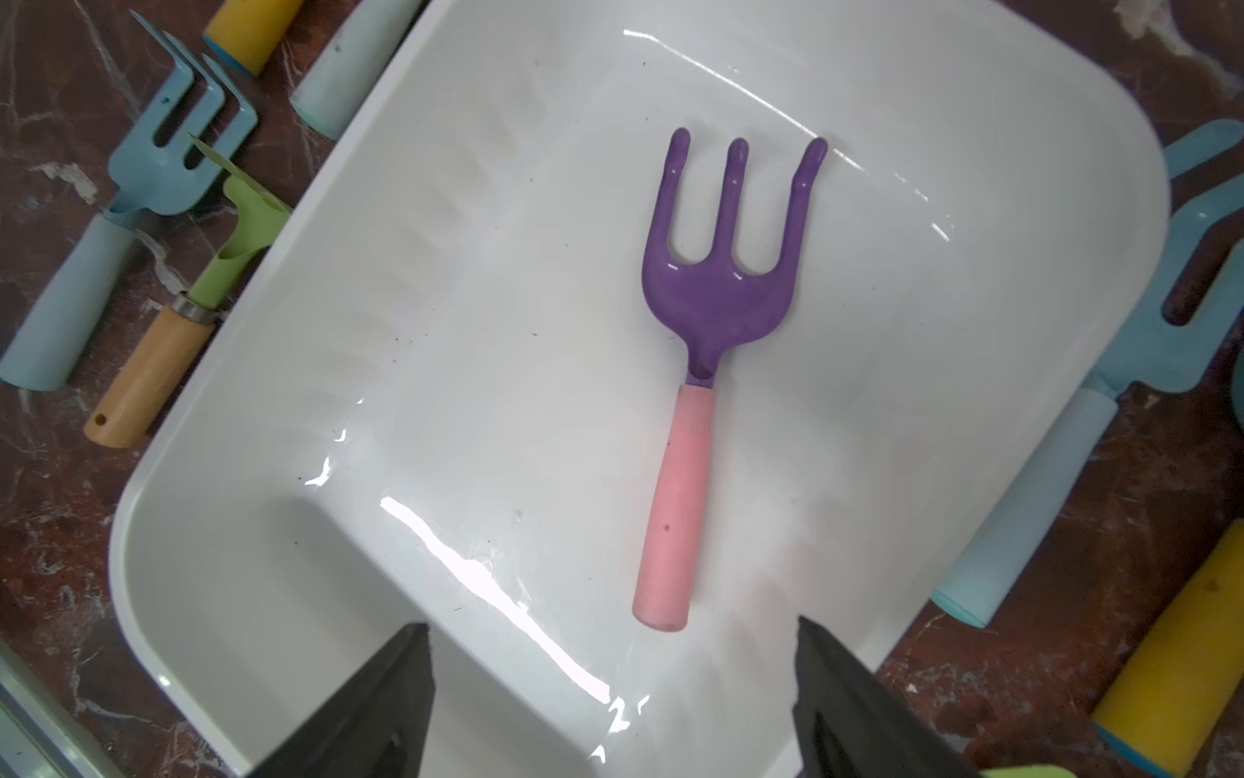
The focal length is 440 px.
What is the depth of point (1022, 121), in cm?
14.7
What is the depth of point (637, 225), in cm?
21.8
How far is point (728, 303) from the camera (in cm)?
20.4
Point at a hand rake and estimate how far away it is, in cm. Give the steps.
Position in the image: (681, 484)
Opposite edges: (637, 617), (748, 149)
Size in the image = √((748 - 637)² + (617 - 149)²) = 481 px
True size ≈ 20.8 cm
Depth = focal length × true size / size in the image = 440 × 20.8 / 481 = 19.0 cm
